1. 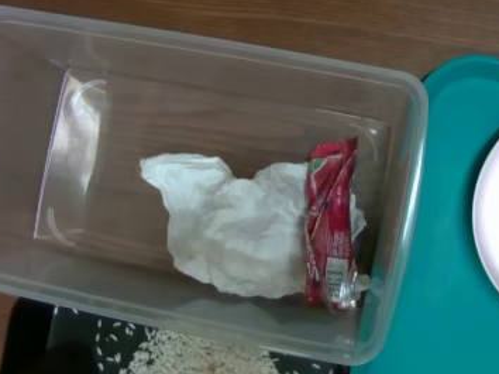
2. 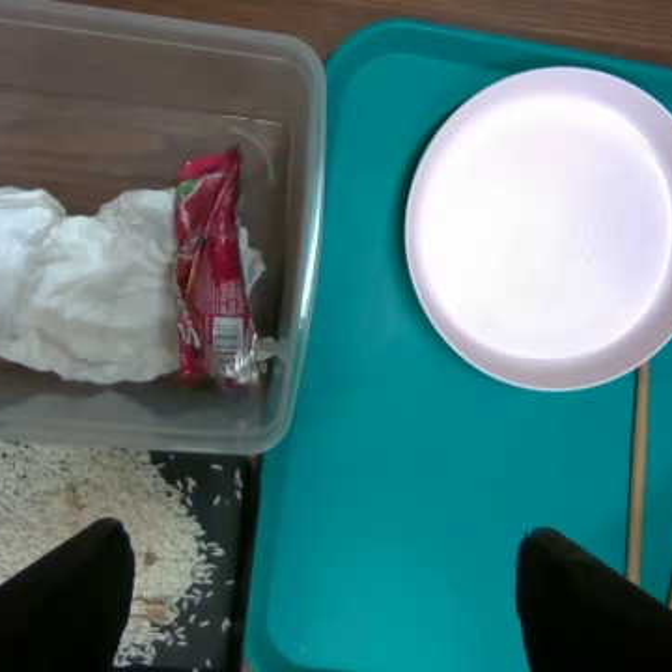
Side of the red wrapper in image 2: left.
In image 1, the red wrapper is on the right.
